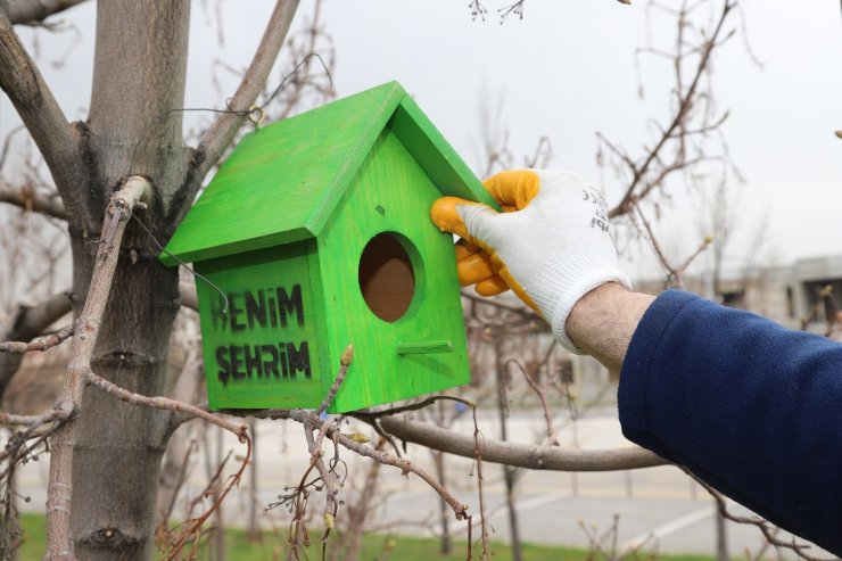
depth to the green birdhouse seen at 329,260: 762 mm
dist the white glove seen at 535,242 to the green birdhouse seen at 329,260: 145 mm
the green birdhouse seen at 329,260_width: 199 mm
